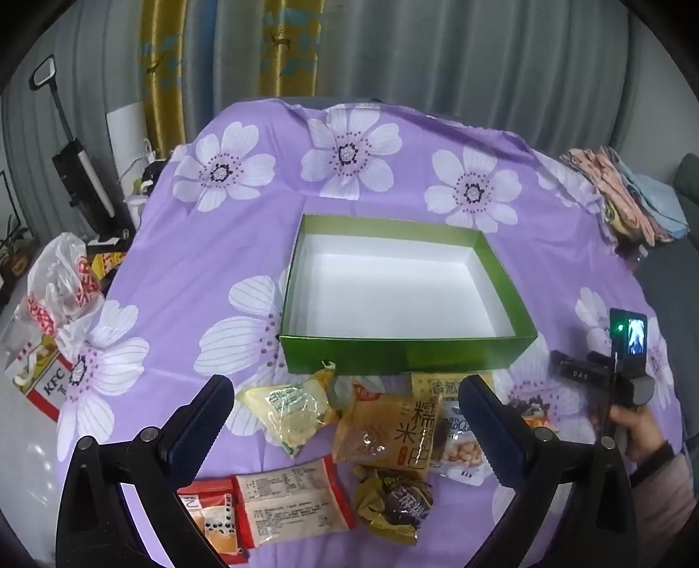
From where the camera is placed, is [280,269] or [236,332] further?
[280,269]

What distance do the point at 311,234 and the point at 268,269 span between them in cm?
7.8

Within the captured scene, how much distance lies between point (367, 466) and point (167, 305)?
1.008 ft

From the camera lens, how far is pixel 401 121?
48.4 cm

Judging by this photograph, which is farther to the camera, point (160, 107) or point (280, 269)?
point (160, 107)

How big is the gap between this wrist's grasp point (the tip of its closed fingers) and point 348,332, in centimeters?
18.0

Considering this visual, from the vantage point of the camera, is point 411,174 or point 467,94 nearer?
point 411,174

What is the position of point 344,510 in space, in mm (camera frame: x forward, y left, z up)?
(173, 3, -178)

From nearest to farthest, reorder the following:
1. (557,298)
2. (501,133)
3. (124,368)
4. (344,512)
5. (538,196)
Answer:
(344,512), (124,368), (557,298), (501,133), (538,196)

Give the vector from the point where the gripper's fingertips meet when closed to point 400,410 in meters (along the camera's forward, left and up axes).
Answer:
(0.068, -0.042, -0.054)

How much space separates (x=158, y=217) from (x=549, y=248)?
83.2 cm

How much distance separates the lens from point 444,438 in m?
0.193

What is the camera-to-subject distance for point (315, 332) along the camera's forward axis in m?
0.307

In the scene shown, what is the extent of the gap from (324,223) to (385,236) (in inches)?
3.52

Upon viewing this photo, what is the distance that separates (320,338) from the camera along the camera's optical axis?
221mm

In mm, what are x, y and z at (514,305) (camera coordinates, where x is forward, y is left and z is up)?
(283, -204, -9)

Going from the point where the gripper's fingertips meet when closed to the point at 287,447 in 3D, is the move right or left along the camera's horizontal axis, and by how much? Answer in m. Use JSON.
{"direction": "left", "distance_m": 0.052}

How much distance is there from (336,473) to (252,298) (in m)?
0.230

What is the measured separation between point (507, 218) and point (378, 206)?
11.96 inches

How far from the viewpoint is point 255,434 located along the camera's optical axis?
0.721ft

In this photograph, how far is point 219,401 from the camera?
0.291 ft

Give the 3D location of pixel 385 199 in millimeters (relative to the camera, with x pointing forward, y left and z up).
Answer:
(562, -83, 217)

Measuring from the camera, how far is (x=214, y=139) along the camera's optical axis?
49.0cm

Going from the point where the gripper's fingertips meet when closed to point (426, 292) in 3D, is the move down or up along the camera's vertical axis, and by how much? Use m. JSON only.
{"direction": "up", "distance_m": 0.043}

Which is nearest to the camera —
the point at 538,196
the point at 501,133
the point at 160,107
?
the point at 501,133

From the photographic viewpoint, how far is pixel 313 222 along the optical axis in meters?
0.357

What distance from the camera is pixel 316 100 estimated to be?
1.704 ft
